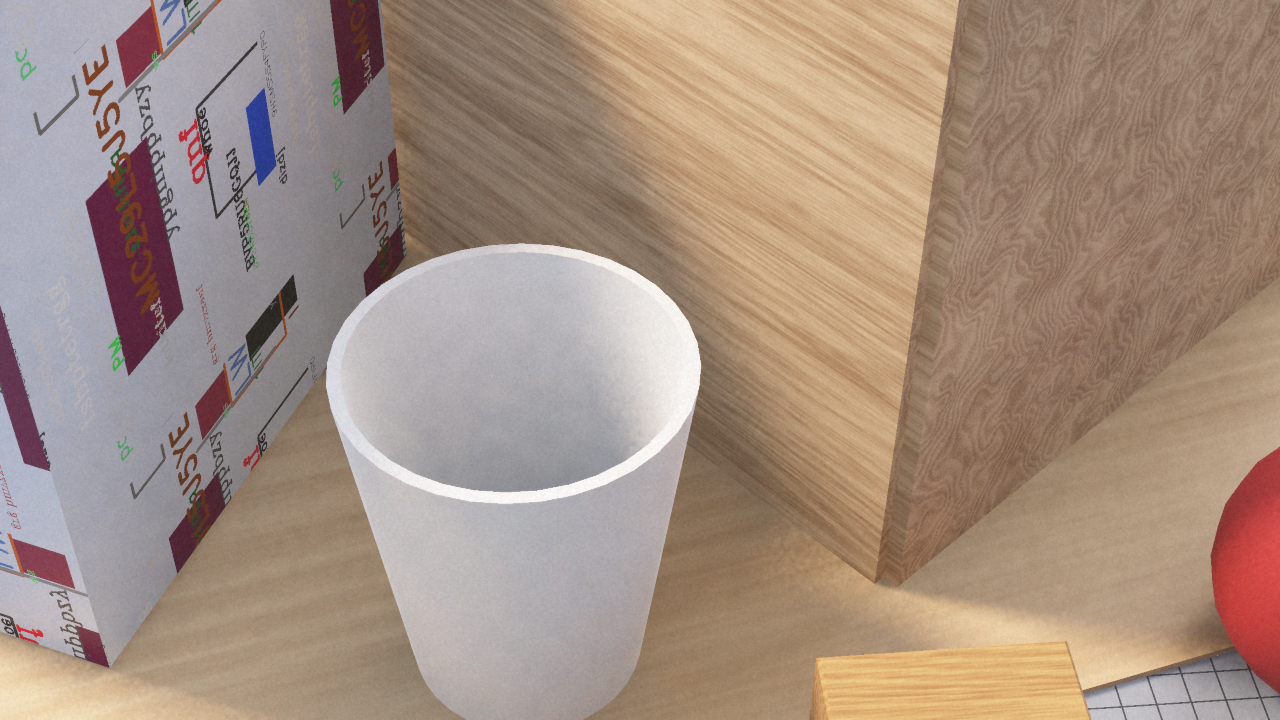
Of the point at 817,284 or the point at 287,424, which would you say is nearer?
the point at 817,284

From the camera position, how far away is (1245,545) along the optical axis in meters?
0.440

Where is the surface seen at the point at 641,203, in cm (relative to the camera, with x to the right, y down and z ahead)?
(0.0, -4.0, 48.5)

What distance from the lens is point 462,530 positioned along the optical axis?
39.1cm

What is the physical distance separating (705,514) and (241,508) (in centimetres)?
12.4

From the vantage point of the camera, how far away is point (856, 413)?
1.508ft

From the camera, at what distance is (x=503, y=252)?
1.436 feet

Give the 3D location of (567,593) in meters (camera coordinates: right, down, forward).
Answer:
(-0.016, 0.050, 0.412)

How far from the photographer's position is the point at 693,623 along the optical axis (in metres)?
0.481

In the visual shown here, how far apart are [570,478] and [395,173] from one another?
0.130 m

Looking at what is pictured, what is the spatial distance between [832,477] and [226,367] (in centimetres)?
15.7

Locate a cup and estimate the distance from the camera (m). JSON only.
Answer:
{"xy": [518, 416], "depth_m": 0.466}

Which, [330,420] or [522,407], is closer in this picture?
[522,407]

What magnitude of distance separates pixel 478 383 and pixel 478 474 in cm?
2.8

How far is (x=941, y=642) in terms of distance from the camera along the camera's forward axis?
0.477 meters

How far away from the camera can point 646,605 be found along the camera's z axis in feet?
1.469

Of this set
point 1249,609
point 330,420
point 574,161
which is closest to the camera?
point 1249,609

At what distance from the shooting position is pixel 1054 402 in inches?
19.71
